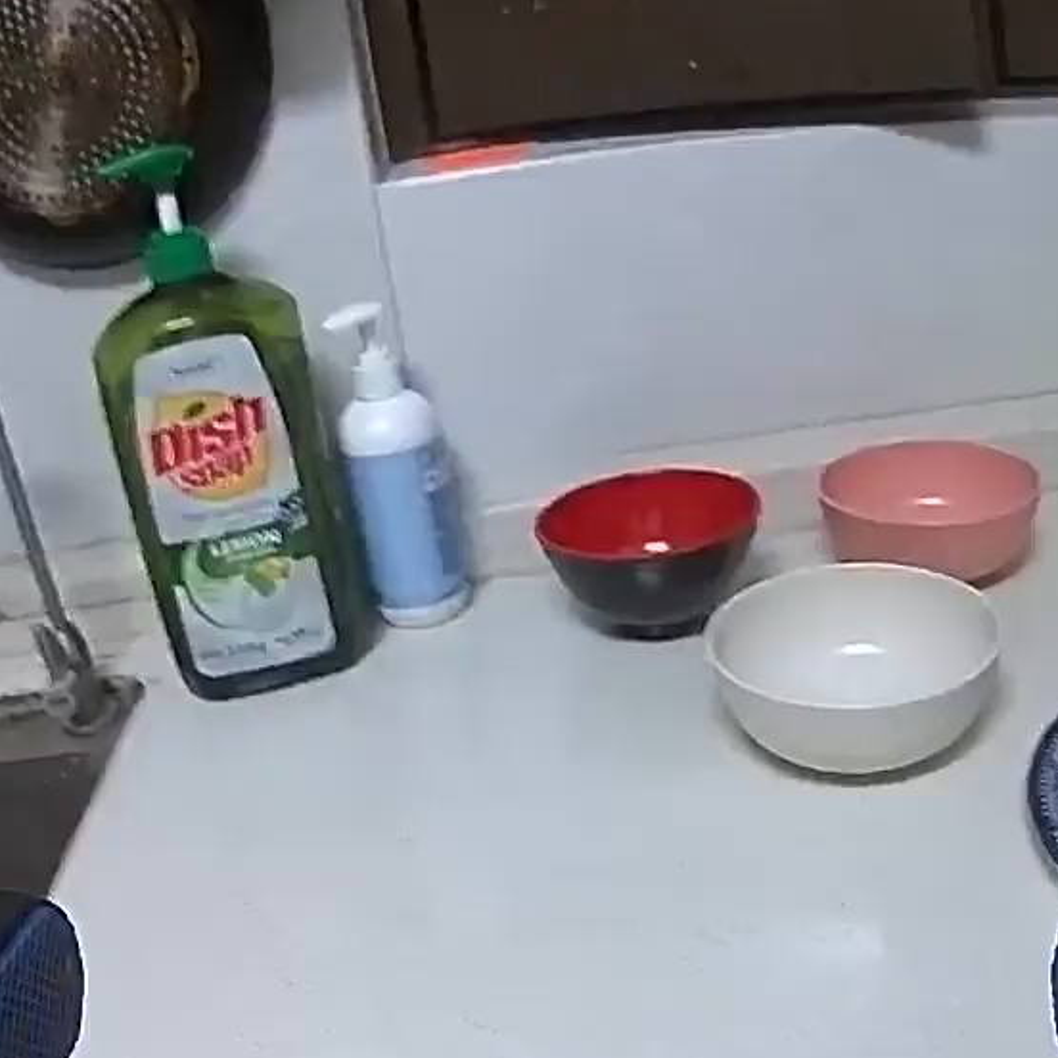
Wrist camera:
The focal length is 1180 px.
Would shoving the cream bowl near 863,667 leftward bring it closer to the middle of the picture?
Yes.
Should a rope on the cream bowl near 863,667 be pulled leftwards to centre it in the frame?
Yes.
